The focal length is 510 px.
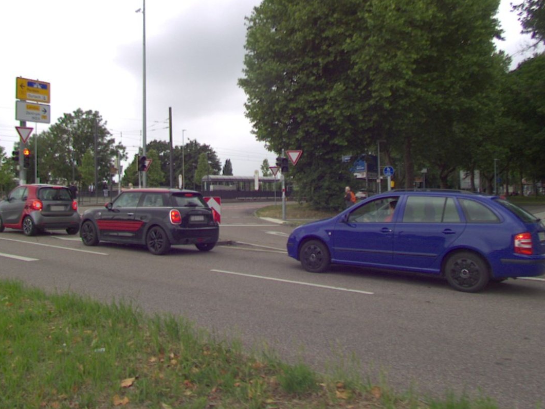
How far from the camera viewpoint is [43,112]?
2215cm

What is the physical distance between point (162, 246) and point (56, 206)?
5.66 metres

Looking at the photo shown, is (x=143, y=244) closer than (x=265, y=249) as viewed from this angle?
Yes

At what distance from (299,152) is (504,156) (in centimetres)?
4439

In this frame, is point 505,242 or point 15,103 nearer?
point 505,242

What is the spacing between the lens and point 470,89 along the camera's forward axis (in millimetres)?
38700

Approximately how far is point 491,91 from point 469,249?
3547 centimetres

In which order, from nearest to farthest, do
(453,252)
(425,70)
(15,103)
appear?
(453,252) < (15,103) < (425,70)

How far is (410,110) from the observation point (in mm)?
33580

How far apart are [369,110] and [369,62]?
318 centimetres

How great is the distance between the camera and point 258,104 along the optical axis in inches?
1168

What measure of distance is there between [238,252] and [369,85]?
743 inches

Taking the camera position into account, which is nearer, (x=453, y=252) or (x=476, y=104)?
(x=453, y=252)

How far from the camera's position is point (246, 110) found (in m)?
34.4

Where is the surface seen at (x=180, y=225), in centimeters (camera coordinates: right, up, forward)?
(-200, -43, 1093)

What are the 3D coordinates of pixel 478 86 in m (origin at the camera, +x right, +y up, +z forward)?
(15.02, 8.46, 39.12)

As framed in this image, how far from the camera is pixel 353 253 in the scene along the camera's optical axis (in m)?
8.60

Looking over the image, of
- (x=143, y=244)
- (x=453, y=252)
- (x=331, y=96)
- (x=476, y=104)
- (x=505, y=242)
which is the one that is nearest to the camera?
(x=505, y=242)

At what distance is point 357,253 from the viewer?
8563mm

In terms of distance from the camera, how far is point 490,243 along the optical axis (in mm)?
7478

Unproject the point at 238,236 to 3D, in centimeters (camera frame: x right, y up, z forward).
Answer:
(-112, -100, 1661)

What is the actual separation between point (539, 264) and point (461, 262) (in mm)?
932

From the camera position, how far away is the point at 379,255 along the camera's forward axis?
8.34 metres
